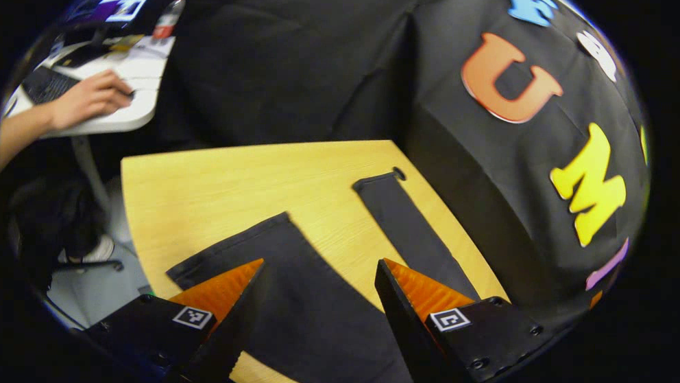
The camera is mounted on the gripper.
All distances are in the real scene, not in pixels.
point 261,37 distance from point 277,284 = 79.1 cm
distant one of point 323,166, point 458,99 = Point 458,99
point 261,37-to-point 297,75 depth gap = 14.3 cm
